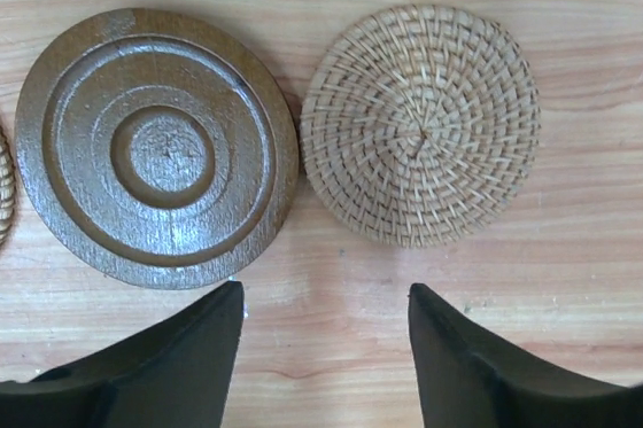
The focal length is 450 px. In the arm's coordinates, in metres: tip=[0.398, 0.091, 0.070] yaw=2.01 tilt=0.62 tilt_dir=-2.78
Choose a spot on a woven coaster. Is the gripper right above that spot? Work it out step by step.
Woven coaster: pixel (419, 119)
Going straight down, the gripper lands at: (322, 251)
Error right in the image ~ 0.040 m
Error up in the image ~ 0.056 m
Image right, in the arm's axes = (cos(yaw), sin(yaw)) = (cos(2.01), sin(2.01)) = (-0.425, 0.905)
Image up, in the arm's axes = (-sin(yaw), cos(yaw)) = (-0.905, -0.425)
Move = error right * image right + error up * image up = 0.040 * (-0.425, 0.905) + 0.056 * (-0.905, -0.425) = (-0.068, 0.012) m
Goal = tip + move = (0.398, 0.091) + (-0.068, 0.012) = (0.330, 0.103) m
Distance to move = sqrt((-0.068)**2 + 0.012**2) = 0.069 m
Lined up (within 0.02 m)? 0.069 >= 0.02, so no
